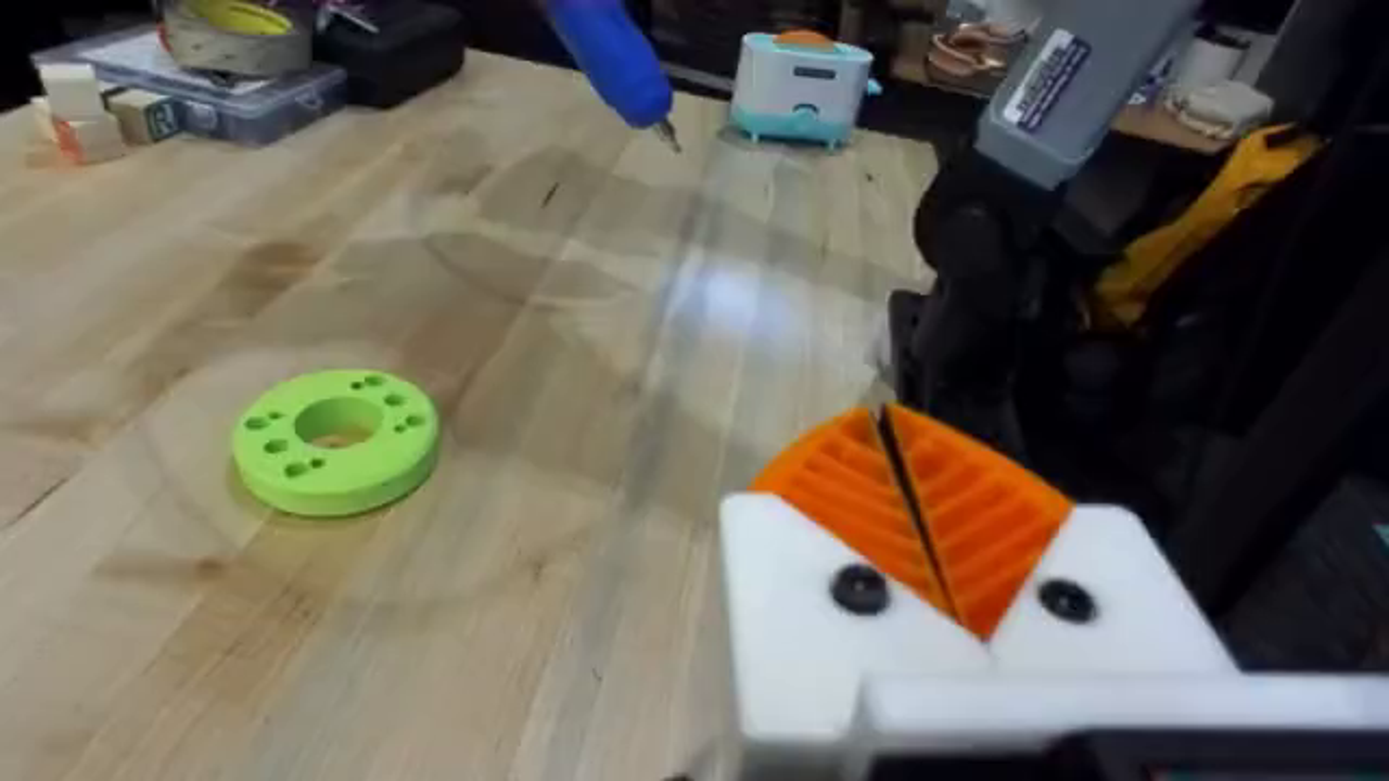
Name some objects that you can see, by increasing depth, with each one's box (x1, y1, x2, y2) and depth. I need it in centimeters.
green plastic ring: [232, 371, 438, 516]; 37.8 cm
small wooden block: [39, 63, 104, 121]; 54.2 cm
small wooden block: [54, 113, 126, 165]; 55.7 cm
small wooden block: [109, 89, 182, 145]; 59.1 cm
clear plastic organizer box: [33, 26, 347, 145]; 60.7 cm
tape roll: [163, 0, 313, 78]; 62.5 cm
black case: [315, 0, 467, 108]; 74.4 cm
toy toaster: [731, 30, 881, 150]; 78.2 cm

